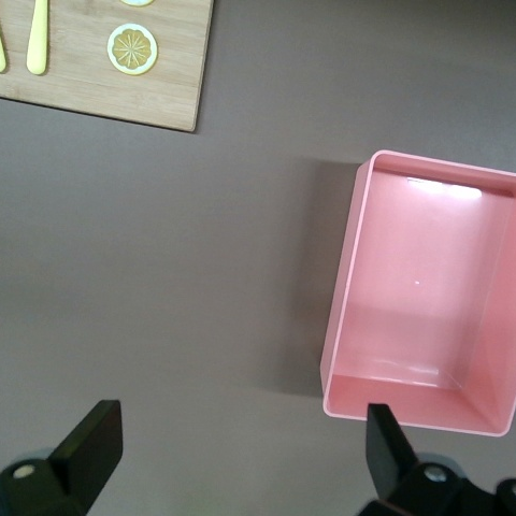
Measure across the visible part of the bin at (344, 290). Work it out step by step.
Physical size ≈ 32.5 cm
Edge pixels: (420, 427), (468, 166)
Size in pixels = √((468 - 420)² + (427 - 166)²) = 265 px
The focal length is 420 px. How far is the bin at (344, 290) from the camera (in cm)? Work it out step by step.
Depth = focal length · physical size / size in pixels = 420 · 32.5 / 265 = 51.5 cm
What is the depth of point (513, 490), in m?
0.096
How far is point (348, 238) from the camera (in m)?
0.530
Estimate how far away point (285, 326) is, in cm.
59.2
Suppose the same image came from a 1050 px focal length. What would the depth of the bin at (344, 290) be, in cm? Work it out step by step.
Depth = focal length · physical size / size in pixels = 1050 · 32.5 / 265 = 128.8 cm
